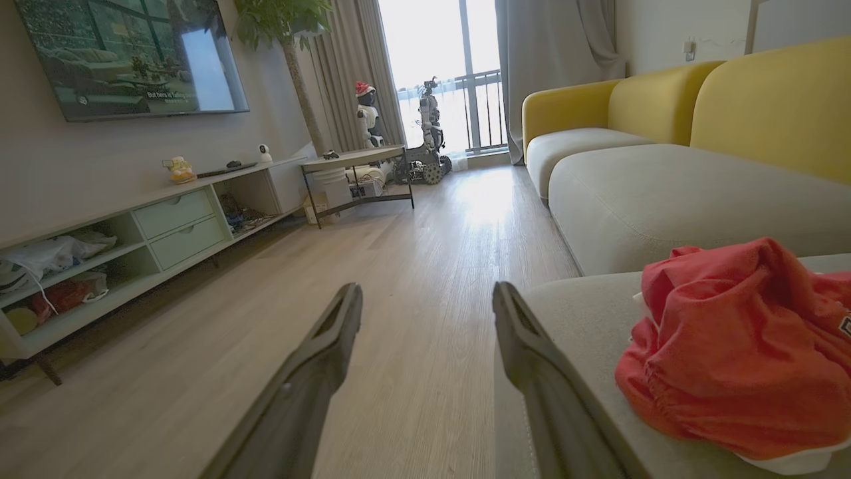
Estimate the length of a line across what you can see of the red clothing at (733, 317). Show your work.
Physical size ≈ 13.6 cm
Opposite edges: (733, 245), (733, 451)
Size in pixels = 451 − 245 = 206 px
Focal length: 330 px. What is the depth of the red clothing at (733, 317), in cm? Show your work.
Distance from the camera = focal length × physical size / size in pixels = 330 × 13.6 / 206 = 21.8 cm
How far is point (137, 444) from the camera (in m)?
0.792
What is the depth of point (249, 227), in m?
2.018
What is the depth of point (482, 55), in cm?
349.4
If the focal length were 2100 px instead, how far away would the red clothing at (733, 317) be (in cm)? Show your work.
Distance from the camera = focal length × physical size / size in pixels = 2100 × 13.6 / 206 = 138.6 cm
